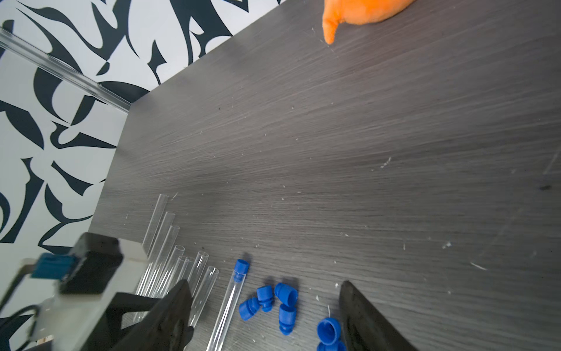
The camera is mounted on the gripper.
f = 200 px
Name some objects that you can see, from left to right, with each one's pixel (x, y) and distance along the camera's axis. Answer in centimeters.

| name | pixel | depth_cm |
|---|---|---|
| blue plastic cap | [48, 266] | 13.2 |
| clear test tube | [178, 251] | 32.2 |
| clear test tube | [183, 264] | 30.5 |
| clear test tube | [193, 279] | 28.2 |
| clear test tube | [228, 308] | 23.5 |
| blue plastic cap | [241, 266] | 22.7 |
| blue plastic cap | [248, 308] | 20.5 |
| blue plastic cap | [265, 296] | 19.8 |
| blue plastic cap | [287, 314] | 18.0 |
| blue plastic cap | [288, 295] | 18.2 |
| blue plastic cap | [328, 329] | 15.8 |

